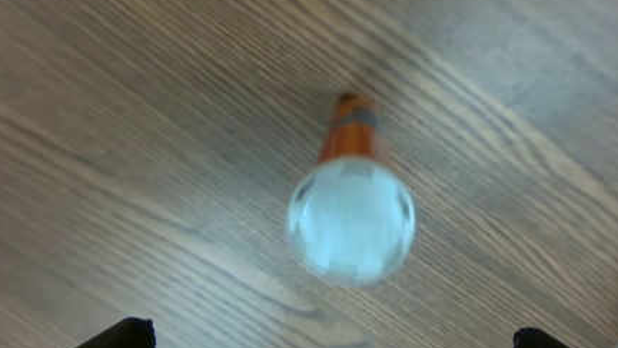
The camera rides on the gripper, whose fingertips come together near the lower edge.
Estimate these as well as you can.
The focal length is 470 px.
Q1. The gripper tips — how far from the white cap?
A1. 36 millimetres away.

